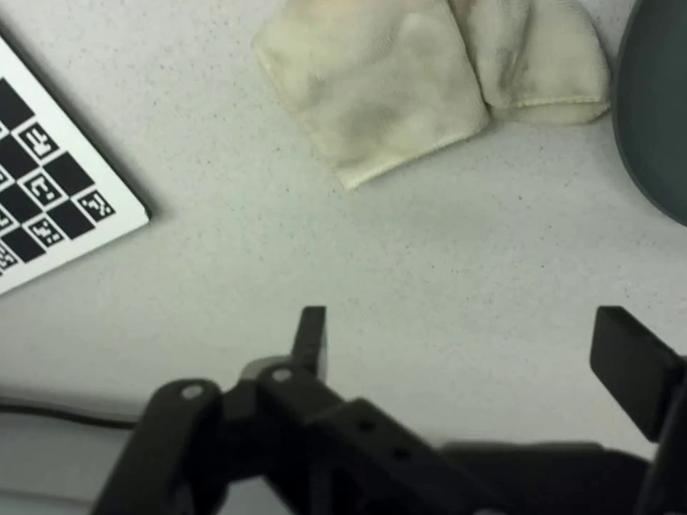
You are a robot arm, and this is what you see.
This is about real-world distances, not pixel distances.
Between the spot at [678, 382] and the spot at [109, 309], the distance is 51.3 cm.
Between the spot at [431, 358] and the spot at [411, 76], the distance is 27.5 cm.
Between the spot at [346, 328] and the spot at [496, 476], the distance is 41.3 cm.
Seen from the camera, of the spot at [496, 476] and the spot at [411, 76] the further one is the spot at [411, 76].
